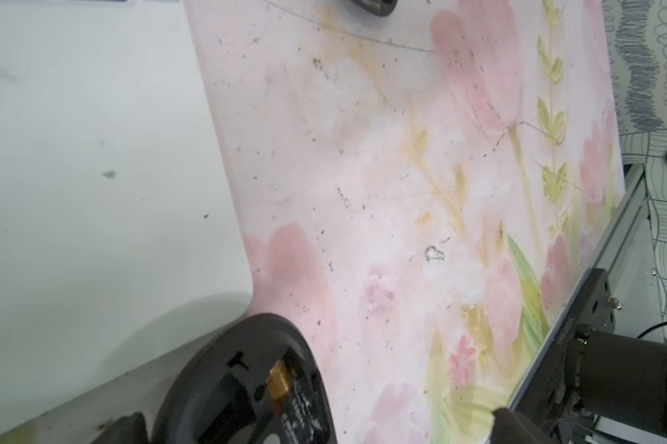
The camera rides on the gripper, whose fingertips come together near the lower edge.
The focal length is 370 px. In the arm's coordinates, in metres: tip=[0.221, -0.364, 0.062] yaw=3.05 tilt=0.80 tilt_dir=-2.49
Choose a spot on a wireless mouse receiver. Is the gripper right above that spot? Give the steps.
Wireless mouse receiver: pixel (244, 439)
Spot straight below the gripper: (279, 408)
Gap right in the image ≈ -0.013 m
Gap up in the image ≈ -0.004 m
Image right, in the arm's axes = (cos(yaw), sin(yaw)) = (cos(3.05), sin(3.05)) = (-0.996, 0.091)
Image up, in the arm's axes = (-sin(yaw), cos(yaw)) = (-0.091, -0.996)
Move = gap right × image right + gap up × image up = -0.013 × (-0.996, 0.091) + (-0.004) × (-0.091, -0.996) = (0.013, 0.003) m
Goal = tip + move = (0.221, -0.364) + (0.013, 0.003) = (0.234, -0.361) m
Length of the move = √(0.013² + 0.003²) = 0.013 m
Lined up (within 0.02 m)? 0.013 < 0.02, so yes
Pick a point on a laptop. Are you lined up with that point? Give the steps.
Laptop: pixel (23, 240)
Spot straight below the gripper: (279, 408)
Gap right in the image ≈ -0.063 m
Gap up in the image ≈ 0.047 m
Image right, in the arm's axes = (cos(yaw), sin(yaw)) = (cos(3.05), sin(3.05)) = (-0.996, 0.091)
Image up, in the arm's axes = (-sin(yaw), cos(yaw)) = (-0.091, -0.996)
Move = gap right × image right + gap up × image up = -0.063 × (-0.996, 0.091) + 0.047 × (-0.091, -0.996) = (0.058, -0.053) m
Goal = tip + move = (0.221, -0.364) + (0.058, -0.053) = (0.279, -0.417) m
Length of the move = √(0.058² + (-0.053)²) = 0.079 m
Lined up (within 0.02 m)? 0.079 ≥ 0.02, so no
